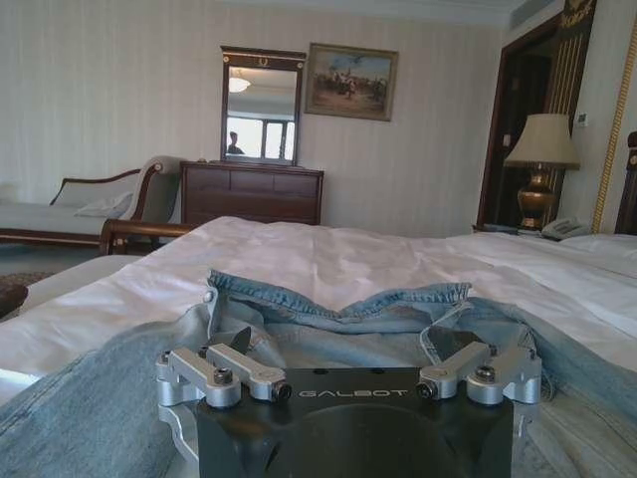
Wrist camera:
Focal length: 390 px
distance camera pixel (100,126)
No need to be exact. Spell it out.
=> three hundred fifty-eight centimetres
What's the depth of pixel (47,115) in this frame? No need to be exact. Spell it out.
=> three hundred fifty-four centimetres
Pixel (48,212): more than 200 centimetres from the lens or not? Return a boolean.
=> true
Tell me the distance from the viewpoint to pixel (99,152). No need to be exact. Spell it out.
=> three hundred sixty-two centimetres
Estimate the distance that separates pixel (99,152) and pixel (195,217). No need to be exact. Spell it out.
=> one hundred twenty-four centimetres
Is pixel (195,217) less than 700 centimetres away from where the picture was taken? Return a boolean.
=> true
